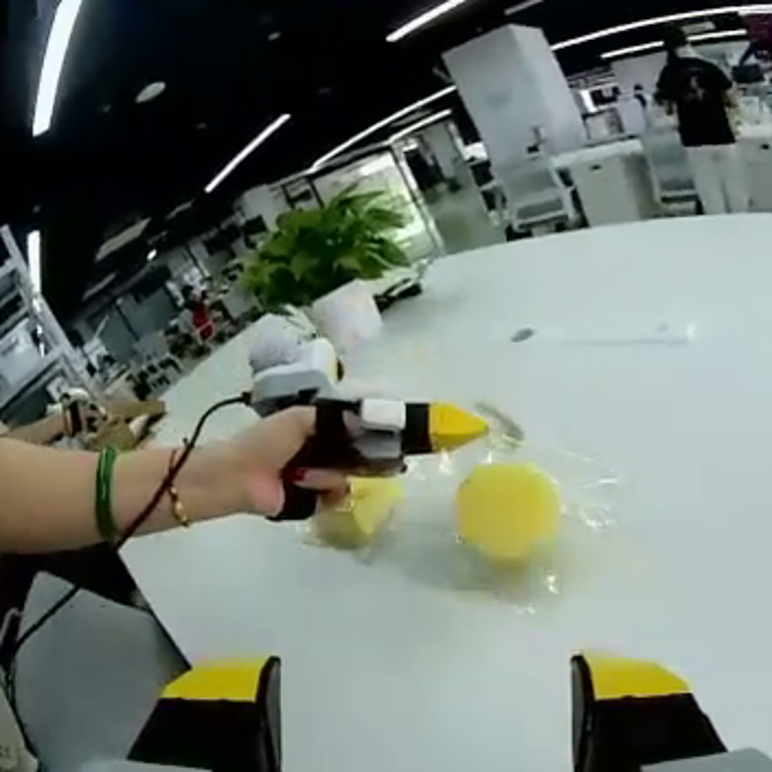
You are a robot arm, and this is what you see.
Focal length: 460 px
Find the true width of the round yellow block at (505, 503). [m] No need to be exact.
0.07 m
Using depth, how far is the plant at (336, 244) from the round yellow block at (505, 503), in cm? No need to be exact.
74 cm
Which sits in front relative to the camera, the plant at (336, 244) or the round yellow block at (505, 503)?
the round yellow block
